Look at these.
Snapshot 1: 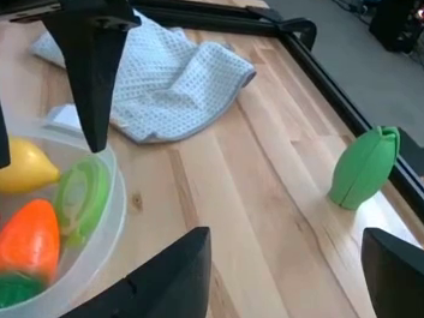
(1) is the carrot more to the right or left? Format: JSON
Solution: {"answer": "left"}
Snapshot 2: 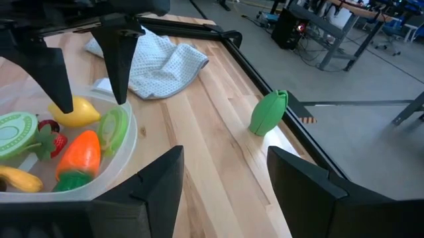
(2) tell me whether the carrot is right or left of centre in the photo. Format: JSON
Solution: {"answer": "left"}
